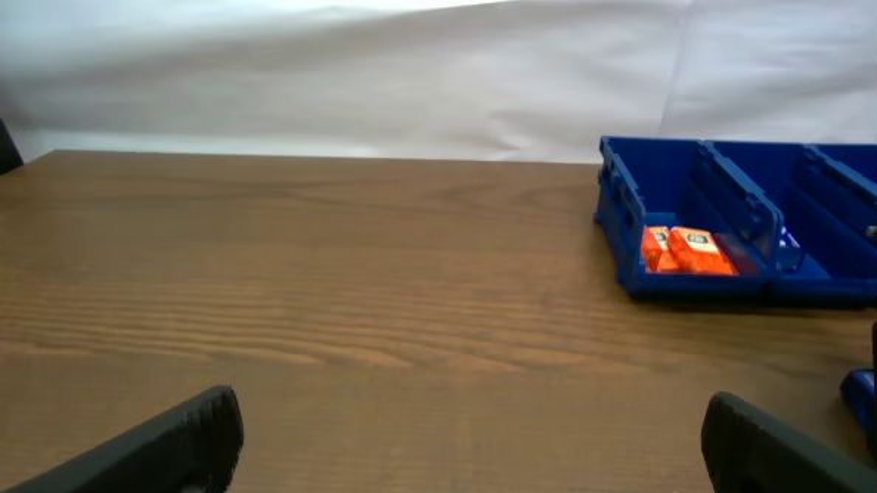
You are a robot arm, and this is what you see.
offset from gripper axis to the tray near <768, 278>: Right 20.9 centimeters and down 10.5 centimeters
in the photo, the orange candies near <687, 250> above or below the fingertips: Above
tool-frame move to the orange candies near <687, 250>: Right 16.2 centimeters, down 10.1 centimeters and forward 27.9 centimeters
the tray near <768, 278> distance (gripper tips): 33.8 centimeters
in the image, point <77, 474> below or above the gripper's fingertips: Below
